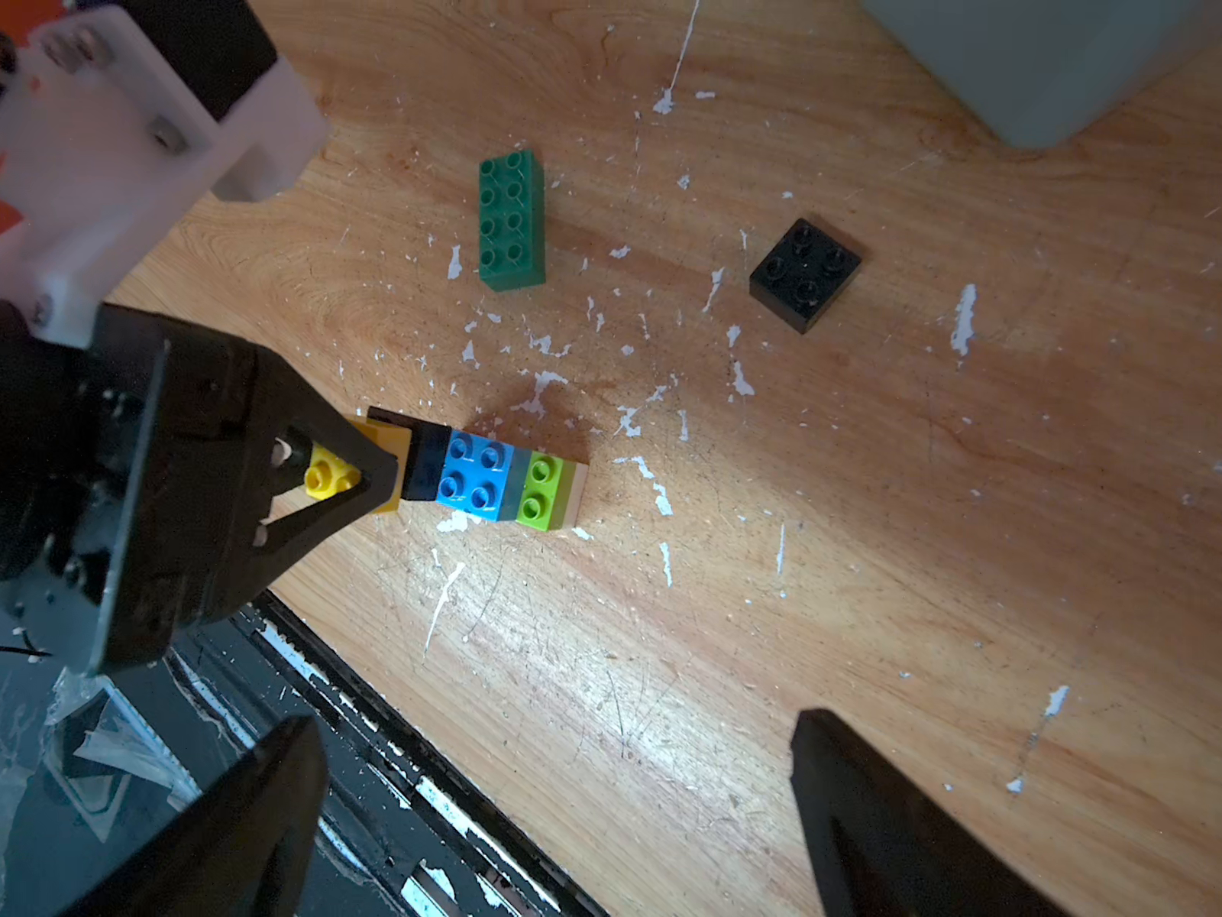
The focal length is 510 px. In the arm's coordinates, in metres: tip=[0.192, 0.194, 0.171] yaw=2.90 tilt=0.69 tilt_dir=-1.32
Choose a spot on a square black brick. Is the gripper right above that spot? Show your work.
Square black brick: pixel (809, 265)
Spot straight below the gripper: (682, 610)
Offset right in the picture ≈ 0.060 m
Offset up in the picture ≈ 0.139 m
Picture right, in the arm's axes = (cos(yaw), sin(yaw)) = (cos(2.90), sin(2.90)) = (-0.971, 0.239)
Picture up, in the arm's axes = (-sin(yaw), cos(yaw)) = (-0.239, -0.971)
Move = offset right · picture right + offset up · picture up = 0.060 · (-0.971, 0.239) + 0.139 · (-0.239, -0.971) = (-0.091, -0.121) m
New position = tip + move = (0.192, 0.194) + (-0.091, -0.121) = (0.101, 0.073) m
Length of the move = √((-0.091)² + (-0.121)²) = 0.151 m
Lined up (within 0.02 m)? 0.151 ≥ 0.02, so no
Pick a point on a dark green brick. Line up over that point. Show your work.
Dark green brick: pixel (513, 196)
Spot straight below the gripper: (682, 610)
Offset right in the picture ≈ -0.079 m
Offset up in the picture ≈ 0.197 m
Picture right, in the arm's axes = (cos(yaw), sin(yaw)) = (cos(2.90), sin(2.90)) = (-0.971, 0.239)
Picture up, in the arm's axes = (-sin(yaw), cos(yaw)) = (-0.239, -0.971)
Move = offset right · picture right + offset up · picture up = -0.079 · (-0.971, 0.239) + 0.197 · (-0.239, -0.971) = (0.030, -0.210) m
New position = tip + move = (0.192, 0.194) + (0.030, -0.210) = (0.222, -0.016) m
Length of the move = √(0.030² + (-0.210)²) = 0.212 m
Lined up already (within 0.02 m)? 0.212 ≥ 0.02, so no
